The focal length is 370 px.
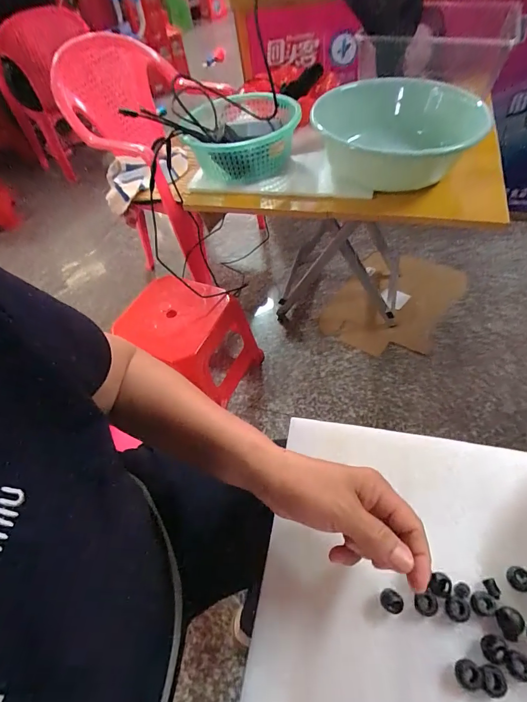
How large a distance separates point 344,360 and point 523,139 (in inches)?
40.69

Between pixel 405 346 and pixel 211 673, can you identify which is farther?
pixel 405 346

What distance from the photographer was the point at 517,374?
3.338 feet

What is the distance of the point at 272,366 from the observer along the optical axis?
1.10 meters

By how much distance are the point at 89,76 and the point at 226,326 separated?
4.027 feet

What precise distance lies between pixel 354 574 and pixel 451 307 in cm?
108.9

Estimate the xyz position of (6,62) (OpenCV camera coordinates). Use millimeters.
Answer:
(-1228, -1381, 1753)

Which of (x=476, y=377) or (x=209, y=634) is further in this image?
(x=476, y=377)

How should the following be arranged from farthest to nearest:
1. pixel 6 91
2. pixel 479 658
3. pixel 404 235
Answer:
pixel 6 91
pixel 404 235
pixel 479 658

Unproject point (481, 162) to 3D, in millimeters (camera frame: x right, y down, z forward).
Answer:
(493, -427, 829)

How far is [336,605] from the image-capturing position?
0.31m

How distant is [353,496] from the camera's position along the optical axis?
26.4 centimetres

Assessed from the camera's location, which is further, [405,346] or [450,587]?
[405,346]

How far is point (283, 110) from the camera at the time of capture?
81.8cm

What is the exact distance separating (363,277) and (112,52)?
45.94 inches

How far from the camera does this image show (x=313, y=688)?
11.21 inches

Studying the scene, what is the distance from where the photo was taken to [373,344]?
114.5cm

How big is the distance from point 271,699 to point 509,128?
164.0 centimetres

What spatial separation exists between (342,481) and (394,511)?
0.04 meters

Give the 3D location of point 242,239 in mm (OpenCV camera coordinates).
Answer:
(-92, -480, 1584)

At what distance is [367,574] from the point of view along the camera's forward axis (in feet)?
1.03

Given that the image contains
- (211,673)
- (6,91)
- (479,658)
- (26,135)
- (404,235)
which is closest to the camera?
(479,658)

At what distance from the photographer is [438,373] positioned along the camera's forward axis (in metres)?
1.03
